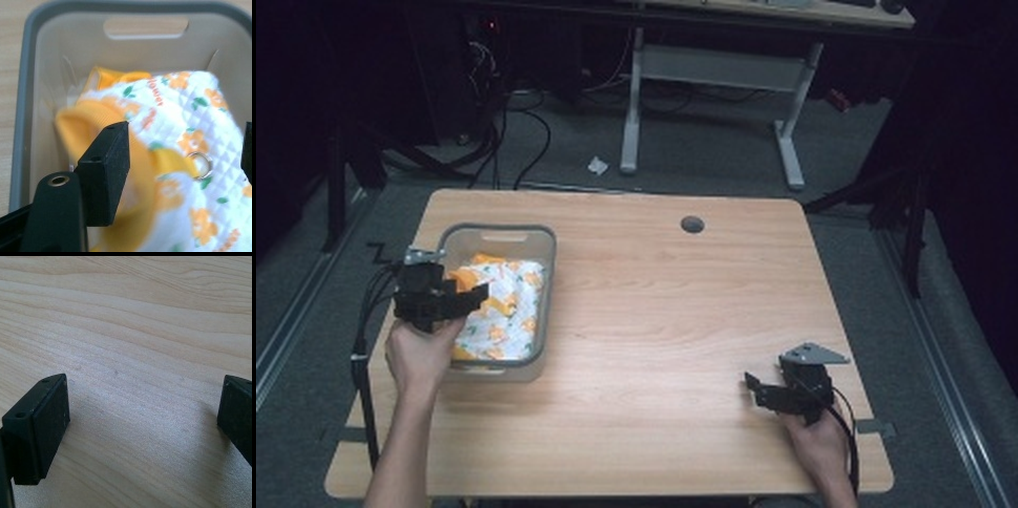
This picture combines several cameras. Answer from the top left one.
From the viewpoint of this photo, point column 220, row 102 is twenty centimetres away.
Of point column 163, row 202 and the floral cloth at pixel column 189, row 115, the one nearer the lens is point column 163, row 202.
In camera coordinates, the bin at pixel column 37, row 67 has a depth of seventeen centimetres.
